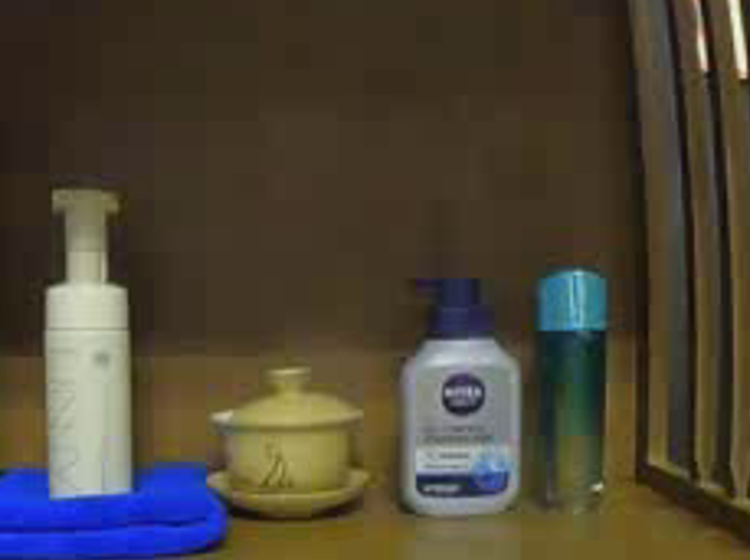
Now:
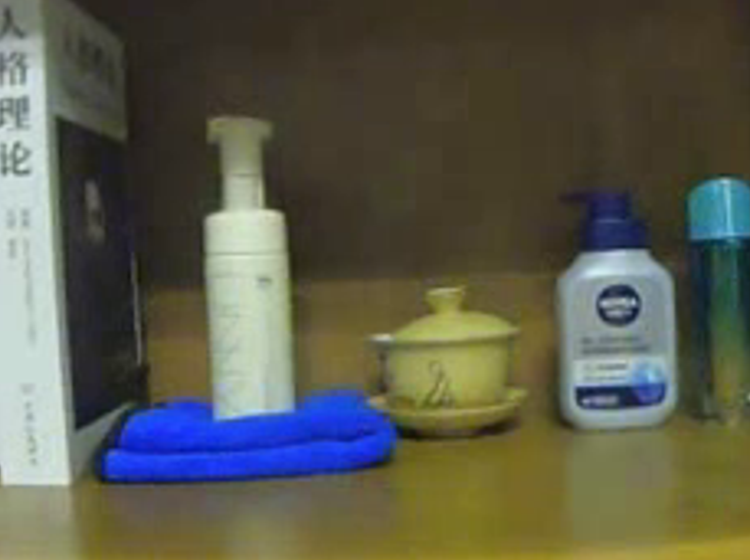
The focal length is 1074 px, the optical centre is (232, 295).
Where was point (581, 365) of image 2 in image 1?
[422, 453]
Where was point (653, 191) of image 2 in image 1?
[503, 279]
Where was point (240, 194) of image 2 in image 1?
[83, 268]
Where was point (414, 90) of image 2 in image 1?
[267, 160]
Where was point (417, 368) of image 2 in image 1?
[256, 450]
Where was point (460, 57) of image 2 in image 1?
[316, 129]
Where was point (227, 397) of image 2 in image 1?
[62, 475]
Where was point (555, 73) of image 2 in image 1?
[411, 149]
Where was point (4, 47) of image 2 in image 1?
out of view
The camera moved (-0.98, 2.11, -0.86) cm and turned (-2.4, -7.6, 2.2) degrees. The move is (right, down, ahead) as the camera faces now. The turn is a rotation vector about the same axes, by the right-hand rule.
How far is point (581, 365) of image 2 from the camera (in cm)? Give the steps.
In image 1: (422, 453)
Lens distortion: too large to triangulate
Estimated depth ≈ 54.1 cm
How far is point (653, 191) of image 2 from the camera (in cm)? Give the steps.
In image 1: (503, 279)
Lens distortion: too large to triangulate
Estimated depth ≈ 61.1 cm
